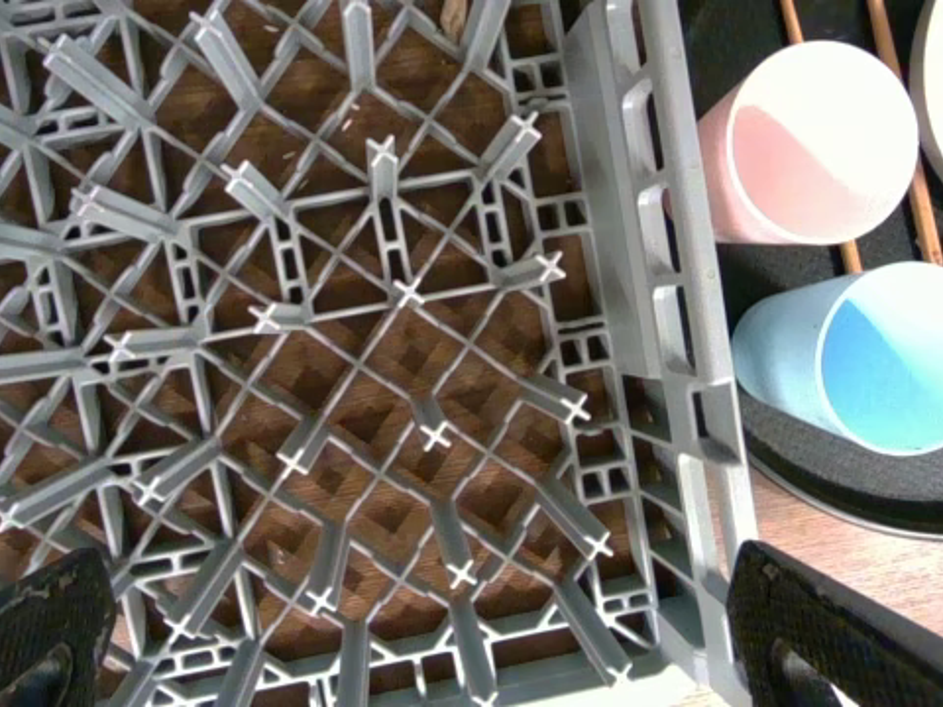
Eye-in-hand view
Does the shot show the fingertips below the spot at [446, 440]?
Yep.
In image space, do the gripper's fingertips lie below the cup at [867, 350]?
Yep.
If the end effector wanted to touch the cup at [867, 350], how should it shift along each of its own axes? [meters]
It's 0.208 m right, 0.057 m down and 0.197 m forward in the gripper's frame.
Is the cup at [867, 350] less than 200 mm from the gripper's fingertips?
nope
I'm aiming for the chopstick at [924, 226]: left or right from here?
Easy: right.
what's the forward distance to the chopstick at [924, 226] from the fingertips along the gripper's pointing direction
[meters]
I'd say 0.255 m.
